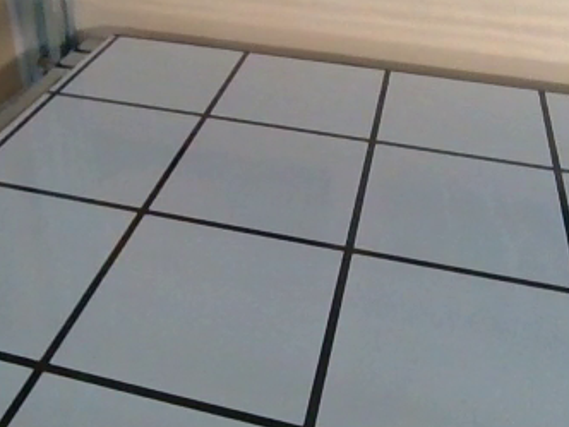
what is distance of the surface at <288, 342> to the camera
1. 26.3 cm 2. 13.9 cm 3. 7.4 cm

1.

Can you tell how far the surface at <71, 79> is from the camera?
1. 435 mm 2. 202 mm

1.

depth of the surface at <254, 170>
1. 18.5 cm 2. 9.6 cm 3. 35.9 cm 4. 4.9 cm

3.

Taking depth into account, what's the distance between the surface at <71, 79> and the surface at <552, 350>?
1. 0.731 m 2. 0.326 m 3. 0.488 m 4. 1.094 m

2.

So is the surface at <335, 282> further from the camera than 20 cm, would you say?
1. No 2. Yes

2.

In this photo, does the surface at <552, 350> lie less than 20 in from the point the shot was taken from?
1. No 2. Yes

2.

